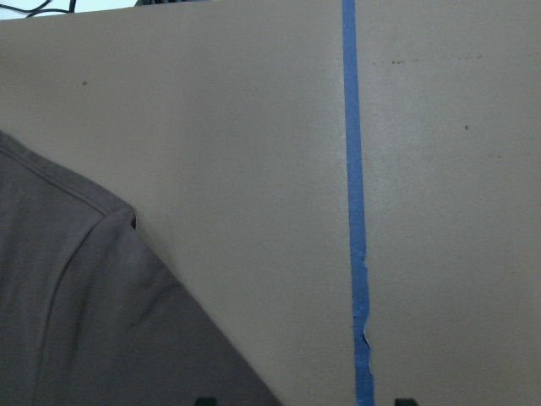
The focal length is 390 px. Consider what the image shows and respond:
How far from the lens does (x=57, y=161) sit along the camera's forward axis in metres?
0.301

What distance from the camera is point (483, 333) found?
223mm

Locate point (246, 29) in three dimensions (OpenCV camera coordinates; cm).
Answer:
(-2.1, -14.3, 32.3)

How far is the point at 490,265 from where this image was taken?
0.772ft

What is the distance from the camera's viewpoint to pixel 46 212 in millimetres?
285

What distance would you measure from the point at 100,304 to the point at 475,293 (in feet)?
0.767

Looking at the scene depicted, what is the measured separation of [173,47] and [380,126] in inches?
7.18

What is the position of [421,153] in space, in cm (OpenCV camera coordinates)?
(10.2, -3.3, 26.6)

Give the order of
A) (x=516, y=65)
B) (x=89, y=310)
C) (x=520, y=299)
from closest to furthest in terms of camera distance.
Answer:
(x=520, y=299) < (x=89, y=310) < (x=516, y=65)

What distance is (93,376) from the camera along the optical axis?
24.0cm

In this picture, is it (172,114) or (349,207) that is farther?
(172,114)

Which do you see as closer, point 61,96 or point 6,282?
point 6,282

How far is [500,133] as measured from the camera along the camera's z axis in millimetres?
264

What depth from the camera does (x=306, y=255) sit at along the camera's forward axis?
25.1 centimetres

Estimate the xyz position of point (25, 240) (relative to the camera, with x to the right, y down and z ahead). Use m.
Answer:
(-0.176, 0.028, 0.280)

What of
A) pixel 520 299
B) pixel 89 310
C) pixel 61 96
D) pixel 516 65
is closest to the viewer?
pixel 520 299

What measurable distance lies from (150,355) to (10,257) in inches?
5.08

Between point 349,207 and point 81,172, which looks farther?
point 81,172

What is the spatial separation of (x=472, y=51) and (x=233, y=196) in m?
0.207

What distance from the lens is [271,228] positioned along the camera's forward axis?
260 mm

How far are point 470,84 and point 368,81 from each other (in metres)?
0.071

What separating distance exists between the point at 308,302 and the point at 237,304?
0.144 ft

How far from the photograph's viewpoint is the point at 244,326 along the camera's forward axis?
0.240m
